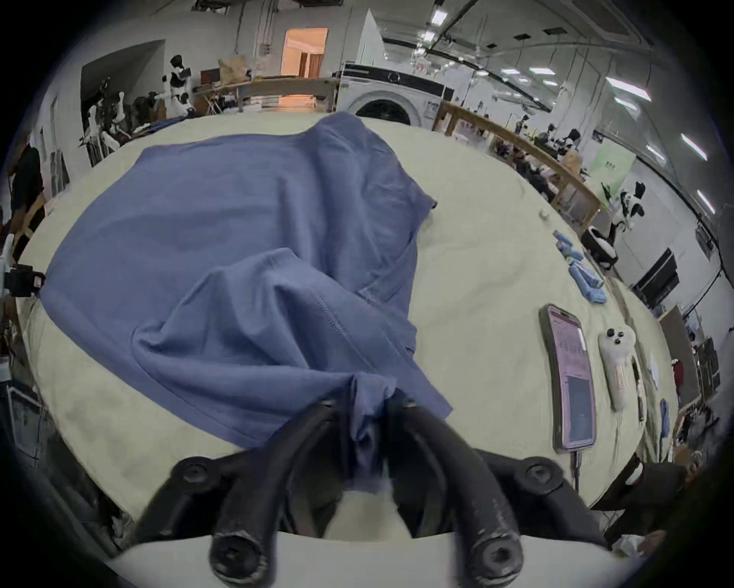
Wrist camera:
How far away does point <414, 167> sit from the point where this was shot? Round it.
35 cm.
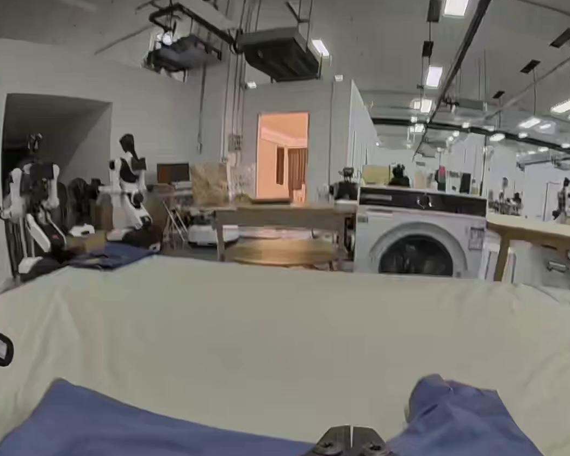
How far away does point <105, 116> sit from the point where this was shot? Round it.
453 cm.
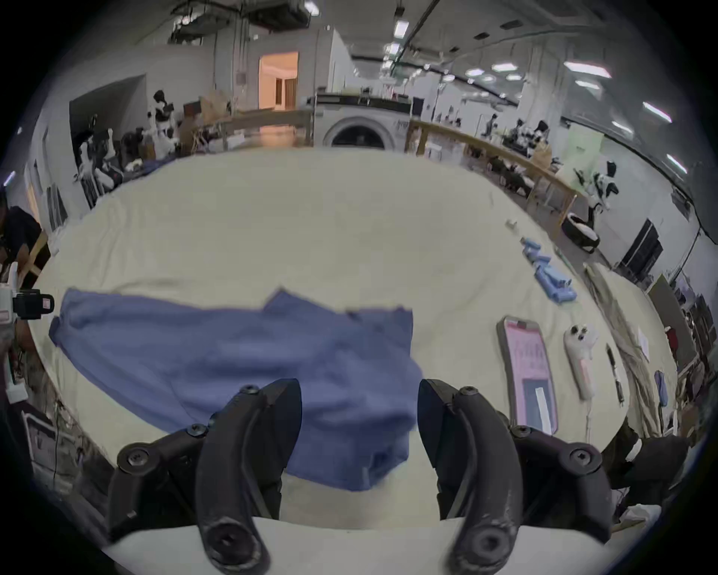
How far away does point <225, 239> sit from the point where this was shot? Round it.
30 cm.
